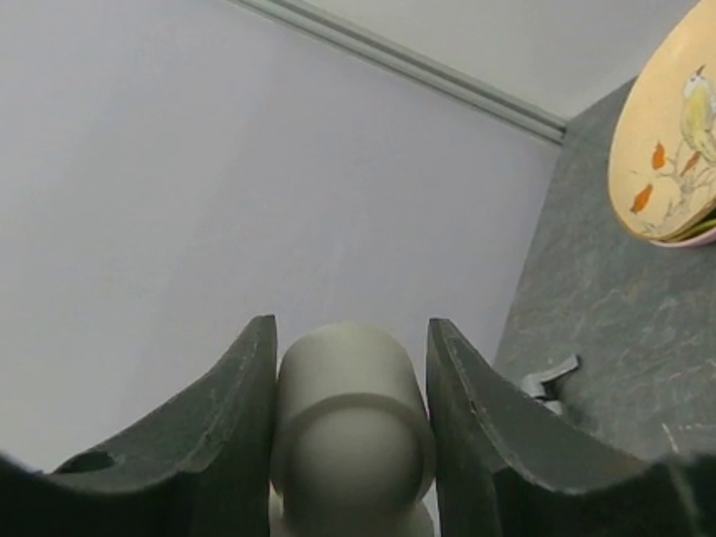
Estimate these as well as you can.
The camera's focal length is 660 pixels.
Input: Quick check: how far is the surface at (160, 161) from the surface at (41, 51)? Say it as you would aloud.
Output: eight inches
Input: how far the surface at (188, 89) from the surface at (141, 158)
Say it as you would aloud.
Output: four inches
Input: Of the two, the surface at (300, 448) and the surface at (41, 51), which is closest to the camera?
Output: the surface at (300, 448)
